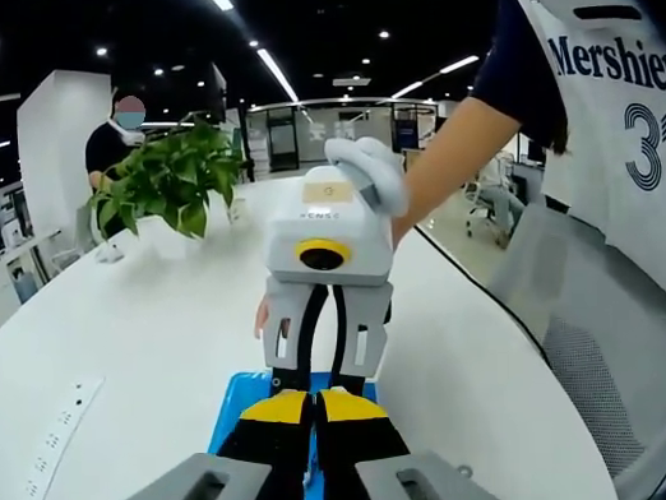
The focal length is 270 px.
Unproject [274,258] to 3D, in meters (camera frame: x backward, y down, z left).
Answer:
(-0.160, 0.005, 0.035)

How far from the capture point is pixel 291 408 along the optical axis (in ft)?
0.300

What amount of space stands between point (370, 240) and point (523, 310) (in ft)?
1.136

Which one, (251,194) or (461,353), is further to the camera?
(251,194)

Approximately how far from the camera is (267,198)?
1135mm

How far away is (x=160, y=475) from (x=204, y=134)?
64.7cm

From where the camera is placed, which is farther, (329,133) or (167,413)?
(329,133)

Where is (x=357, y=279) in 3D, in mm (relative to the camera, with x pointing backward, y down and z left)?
(-173, 19, -16)

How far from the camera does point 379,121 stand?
5.242m

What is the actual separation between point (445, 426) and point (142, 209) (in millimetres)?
608

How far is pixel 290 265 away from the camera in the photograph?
0.165 metres

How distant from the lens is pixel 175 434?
0.182 meters

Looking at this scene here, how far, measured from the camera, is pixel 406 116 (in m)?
5.260

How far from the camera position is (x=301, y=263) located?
0.521ft

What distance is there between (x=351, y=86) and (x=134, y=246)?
554.7cm

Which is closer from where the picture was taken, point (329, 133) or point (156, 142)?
point (156, 142)

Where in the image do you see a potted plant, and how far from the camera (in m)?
(167, 180), 0.459 m

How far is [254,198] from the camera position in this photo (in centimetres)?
118.3
